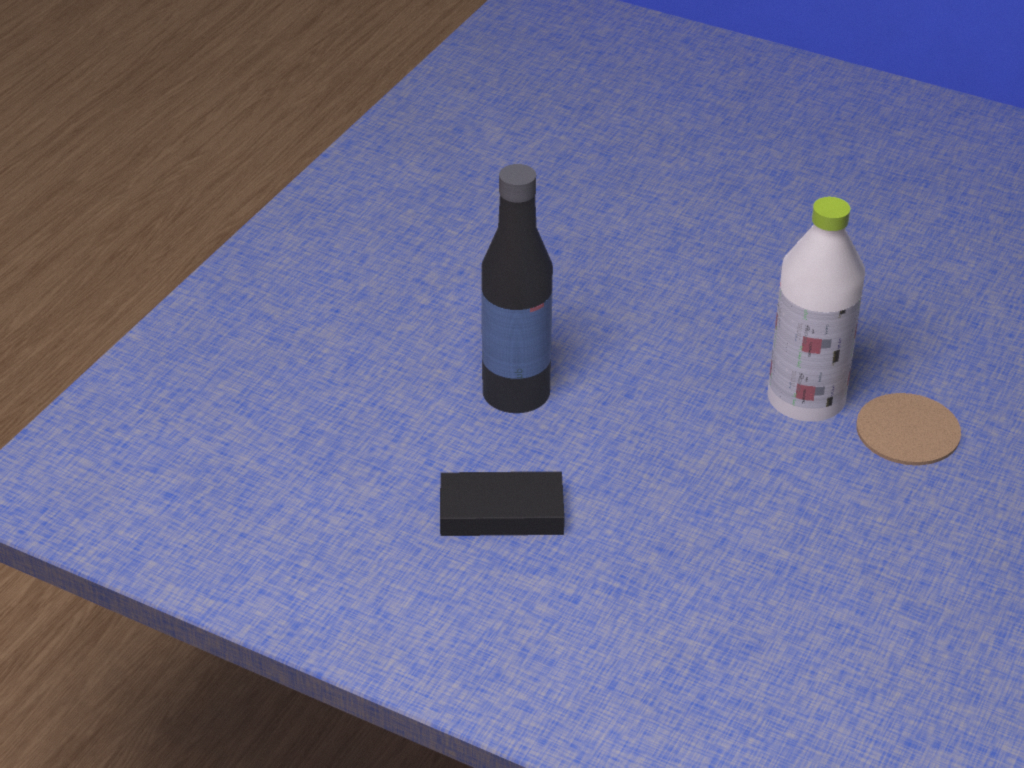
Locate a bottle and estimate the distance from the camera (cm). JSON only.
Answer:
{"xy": [516, 301], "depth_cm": 163.6}

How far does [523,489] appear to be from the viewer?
1614 mm

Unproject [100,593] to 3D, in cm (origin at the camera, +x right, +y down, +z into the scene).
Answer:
(-32.8, 16.7, 156.9)

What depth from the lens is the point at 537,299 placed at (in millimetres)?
1641

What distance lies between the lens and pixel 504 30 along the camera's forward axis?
2207 mm

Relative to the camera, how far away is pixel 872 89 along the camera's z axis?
2.117m

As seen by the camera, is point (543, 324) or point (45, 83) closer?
point (543, 324)

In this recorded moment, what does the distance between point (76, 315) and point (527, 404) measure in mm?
1263

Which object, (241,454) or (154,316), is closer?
(241,454)

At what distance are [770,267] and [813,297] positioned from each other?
0.843ft

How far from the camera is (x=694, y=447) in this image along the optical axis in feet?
5.525

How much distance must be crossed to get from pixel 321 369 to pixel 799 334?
0.426 meters

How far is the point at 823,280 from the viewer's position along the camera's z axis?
1616mm

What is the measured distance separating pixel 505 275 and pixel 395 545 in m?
0.239

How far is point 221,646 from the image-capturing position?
1.529 metres

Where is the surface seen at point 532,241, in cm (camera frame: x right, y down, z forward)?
(1.7, -11.7, 161.7)

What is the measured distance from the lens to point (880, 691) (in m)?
1.479
